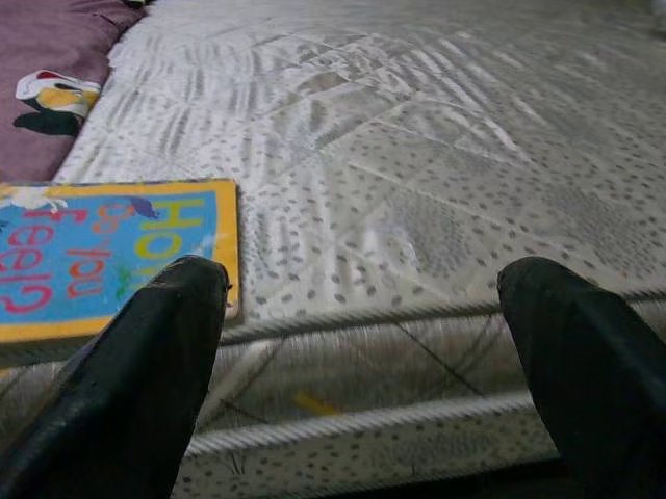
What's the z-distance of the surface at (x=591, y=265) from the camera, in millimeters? 312 millimeters
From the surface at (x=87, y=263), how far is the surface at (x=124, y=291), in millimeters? 41 millimeters
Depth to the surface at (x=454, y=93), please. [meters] 0.548 meters
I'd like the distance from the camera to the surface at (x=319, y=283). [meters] 0.292 meters
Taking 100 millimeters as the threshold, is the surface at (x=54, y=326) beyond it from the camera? yes
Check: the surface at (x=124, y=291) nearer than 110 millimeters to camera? no
